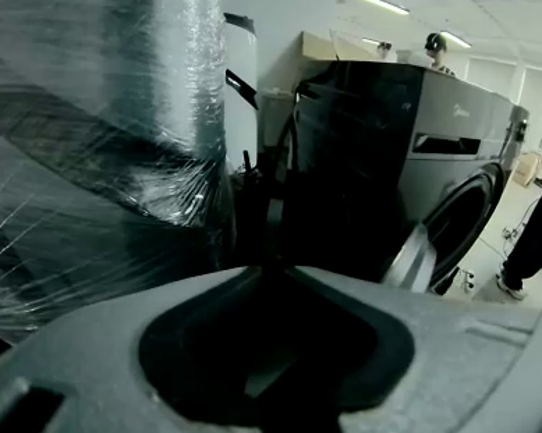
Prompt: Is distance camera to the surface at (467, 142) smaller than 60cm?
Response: Yes

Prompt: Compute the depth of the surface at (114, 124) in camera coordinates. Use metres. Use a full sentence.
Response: In camera coordinates, the surface at (114, 124) has a depth of 0.170m.

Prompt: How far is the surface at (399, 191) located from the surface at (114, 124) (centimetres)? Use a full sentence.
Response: The real-world distance between the surface at (399, 191) and the surface at (114, 124) is approximately 39.7cm.

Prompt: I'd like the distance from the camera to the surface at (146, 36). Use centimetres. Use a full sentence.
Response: The surface at (146, 36) sits 13.8cm from the camera.

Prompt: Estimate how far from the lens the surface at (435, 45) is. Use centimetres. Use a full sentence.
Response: The surface at (435, 45) is at a depth of 95.7cm.

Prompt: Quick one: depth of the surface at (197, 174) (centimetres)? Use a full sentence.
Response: Relative to the camera, the surface at (197, 174) sits at a depth of 27.4cm.

